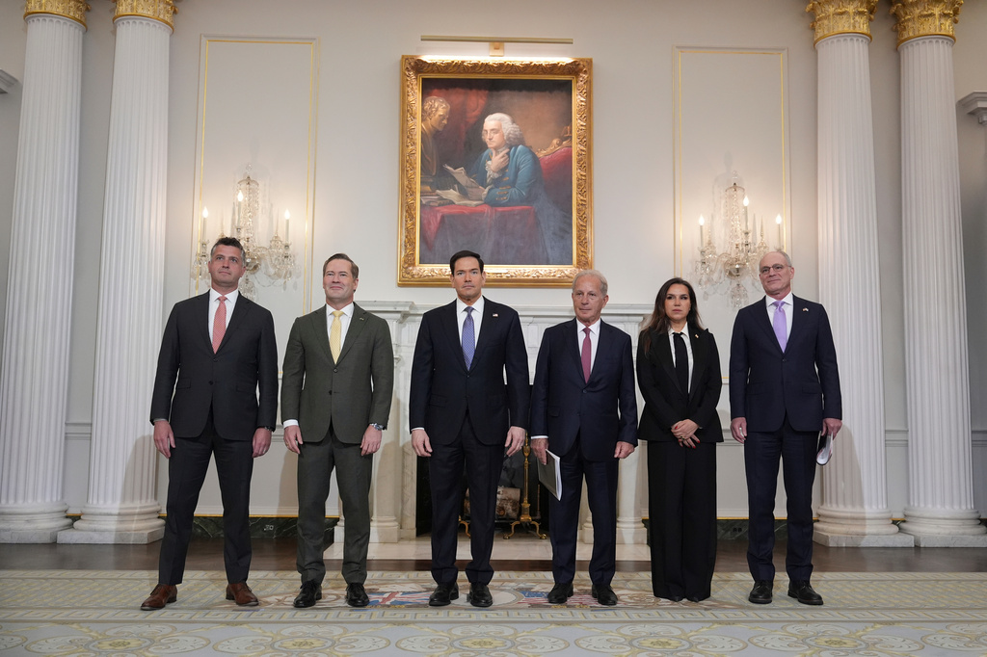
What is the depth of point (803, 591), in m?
4.80
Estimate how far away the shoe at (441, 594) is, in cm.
473.6
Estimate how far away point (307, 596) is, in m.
4.55
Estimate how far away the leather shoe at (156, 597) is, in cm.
458.3
